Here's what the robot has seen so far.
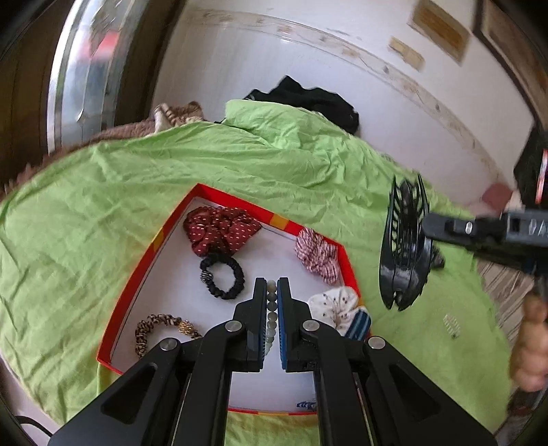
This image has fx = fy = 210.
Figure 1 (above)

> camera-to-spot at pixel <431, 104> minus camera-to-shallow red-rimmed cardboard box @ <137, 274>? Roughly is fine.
Roughly 47 cm.
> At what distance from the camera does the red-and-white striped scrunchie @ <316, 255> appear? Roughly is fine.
Roughly 29 cm.
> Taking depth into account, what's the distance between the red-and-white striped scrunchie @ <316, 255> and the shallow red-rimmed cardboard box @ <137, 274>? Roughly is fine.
Roughly 23 cm.
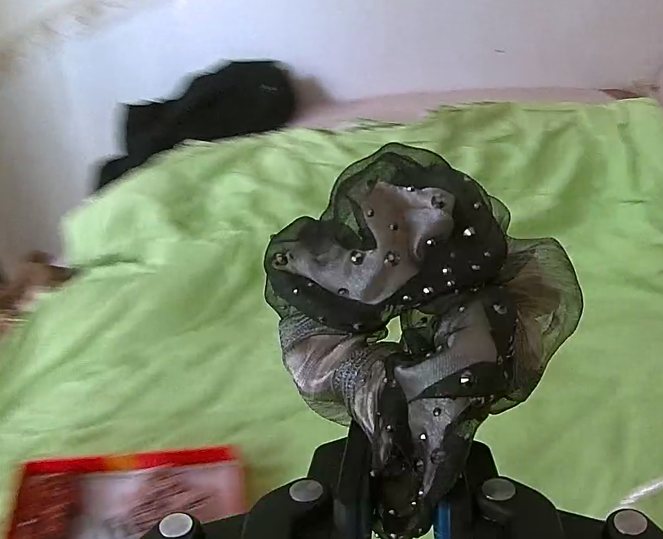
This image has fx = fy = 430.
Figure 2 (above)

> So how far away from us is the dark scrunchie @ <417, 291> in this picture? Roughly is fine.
Roughly 9 cm.
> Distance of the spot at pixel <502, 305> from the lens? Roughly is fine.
Roughly 9 cm.
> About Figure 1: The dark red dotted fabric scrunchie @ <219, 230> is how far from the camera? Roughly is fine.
Roughly 25 cm.
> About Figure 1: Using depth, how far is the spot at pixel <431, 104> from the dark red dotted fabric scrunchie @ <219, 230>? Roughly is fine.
Roughly 105 cm.
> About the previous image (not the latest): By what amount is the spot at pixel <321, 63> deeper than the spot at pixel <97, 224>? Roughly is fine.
Roughly 49 cm.
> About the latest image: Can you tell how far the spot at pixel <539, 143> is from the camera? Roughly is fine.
Roughly 55 cm.
